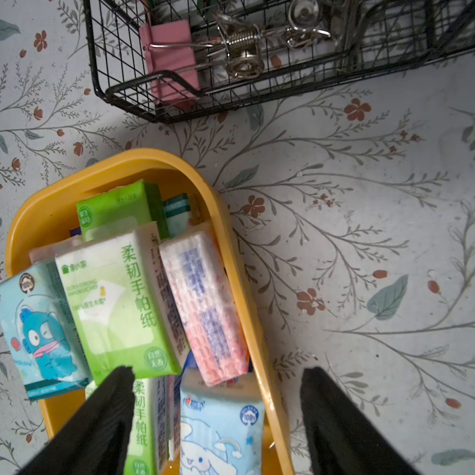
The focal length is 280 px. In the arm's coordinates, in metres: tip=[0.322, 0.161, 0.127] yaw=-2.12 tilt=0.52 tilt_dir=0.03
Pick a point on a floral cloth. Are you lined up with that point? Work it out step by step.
Floral cloth: at (425, 198)
Going straight down, the gripper lands at: (253, 321)
Error right in the image ≈ 0.100 m
Error up in the image ≈ 0.064 m
Image right, in the arm's axes = (cos(yaw), sin(yaw)) = (cos(-2.12), sin(-2.12)) = (-0.522, -0.853)
Image up, in the arm's axes = (-sin(yaw), cos(yaw)) = (0.853, -0.522)
Move = error right · image right + error up · image up = 0.100 · (-0.522, -0.853) + 0.064 · (0.853, -0.522) = (0.002, -0.119) m
New position = tip + move = (0.322, 0.161) + (0.002, -0.119) = (0.324, 0.042) m
Distance to move = √(0.002² + (-0.119)²) = 0.119 m
Lined up (within 0.02 m)? 0.119 ≥ 0.02, so no
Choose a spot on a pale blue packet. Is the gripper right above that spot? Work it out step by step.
Pale blue packet: at (28, 299)
Going straight down, the gripper lands at: (253, 321)
Error right in the image ≈ -0.130 m
Error up in the image ≈ 0.005 m
Image right, in the arm's axes = (cos(yaw), sin(yaw)) = (cos(-2.12), sin(-2.12)) = (-0.522, -0.853)
Image up, in the arm's axes = (-sin(yaw), cos(yaw)) = (0.853, -0.522)
Move = error right · image right + error up · image up = -0.130 · (-0.522, -0.853) + 0.005 · (0.853, -0.522) = (0.072, 0.108) m
New position = tip + move = (0.322, 0.161) + (0.072, 0.108) = (0.394, 0.269) m
Distance to move = √(0.072² + 0.108²) = 0.130 m
Lined up (within 0.02 m)? 0.130 ≥ 0.02, so no
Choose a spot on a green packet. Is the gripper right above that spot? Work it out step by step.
Green packet: at (113, 278)
Going straight down, the gripper lands at: (253, 321)
Error right in the image ≈ -0.071 m
Error up in the image ≈ 0.021 m
Image right, in the arm's axes = (cos(yaw), sin(yaw)) = (cos(-2.12), sin(-2.12)) = (-0.522, -0.853)
Image up, in the arm's axes = (-sin(yaw), cos(yaw)) = (0.853, -0.522)
Move = error right · image right + error up · image up = -0.071 · (-0.522, -0.853) + 0.021 · (0.853, -0.522) = (0.055, 0.050) m
New position = tip + move = (0.322, 0.161) + (0.055, 0.050) = (0.377, 0.211) m
Distance to move = √(0.055² + 0.050²) = 0.074 m
Lined up (within 0.02 m)? 0.074 ≥ 0.02, so no
